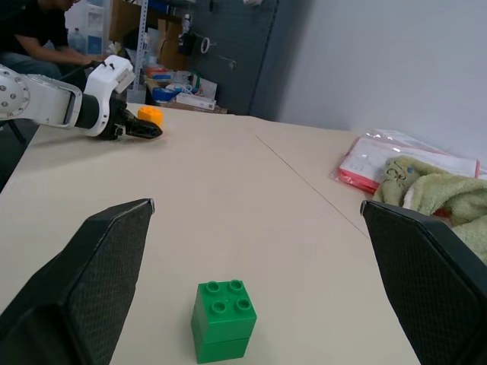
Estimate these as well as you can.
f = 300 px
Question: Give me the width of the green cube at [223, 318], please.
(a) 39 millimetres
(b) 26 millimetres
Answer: a

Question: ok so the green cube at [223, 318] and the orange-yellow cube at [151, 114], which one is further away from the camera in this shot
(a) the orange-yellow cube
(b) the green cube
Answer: a

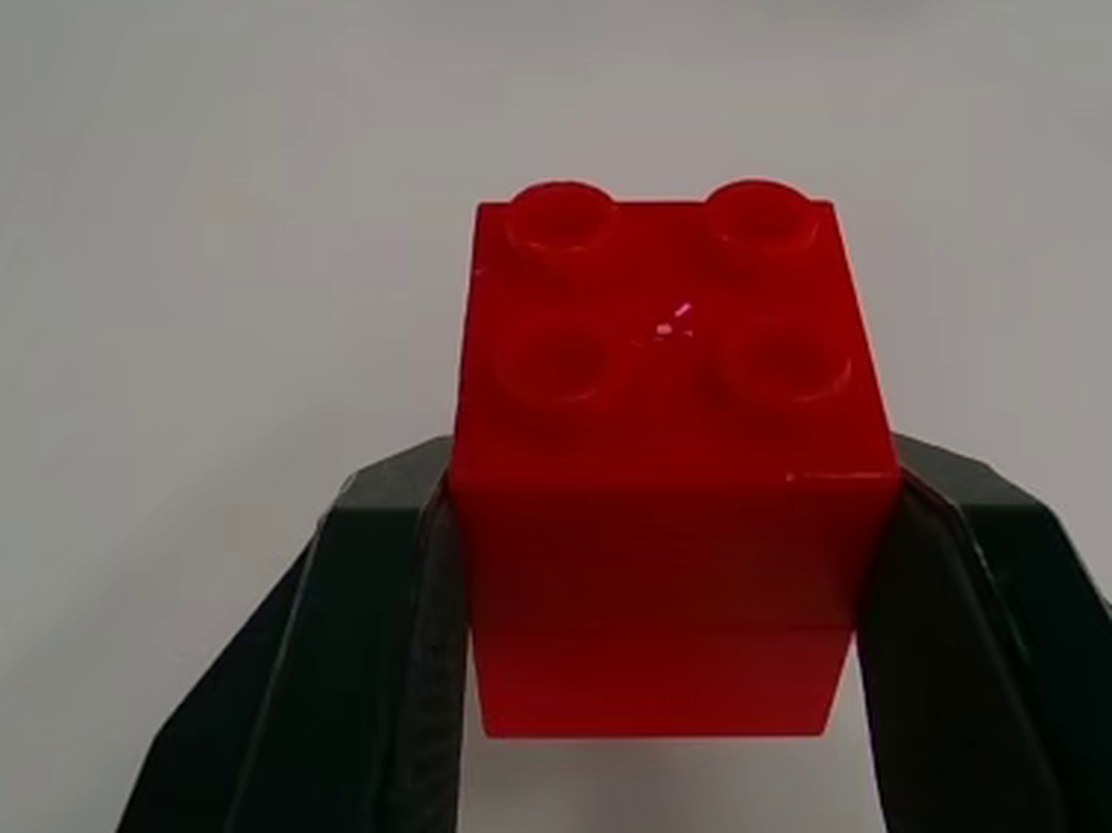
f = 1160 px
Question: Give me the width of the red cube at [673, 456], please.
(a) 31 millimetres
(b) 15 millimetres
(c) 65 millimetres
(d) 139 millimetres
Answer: a

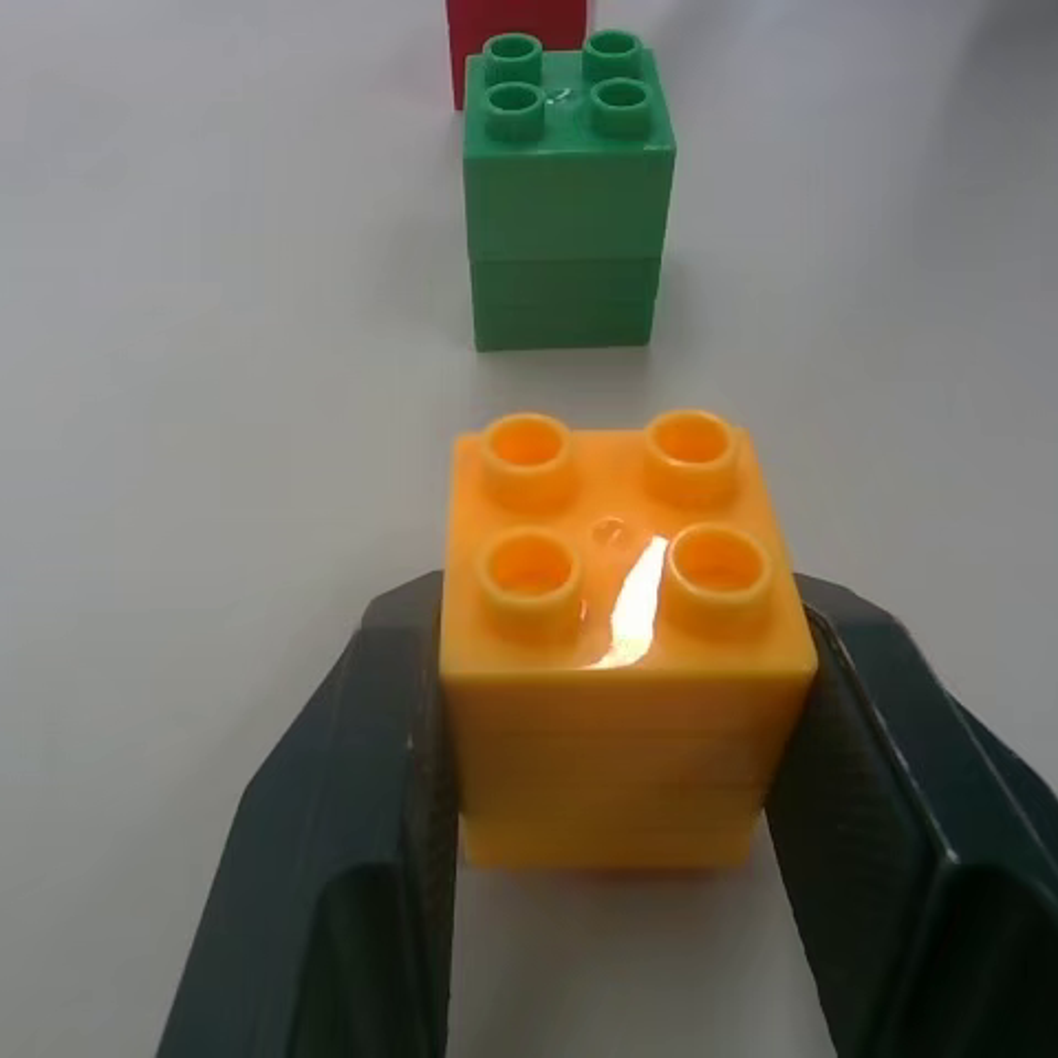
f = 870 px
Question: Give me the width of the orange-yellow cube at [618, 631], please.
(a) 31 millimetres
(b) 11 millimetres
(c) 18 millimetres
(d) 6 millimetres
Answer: a

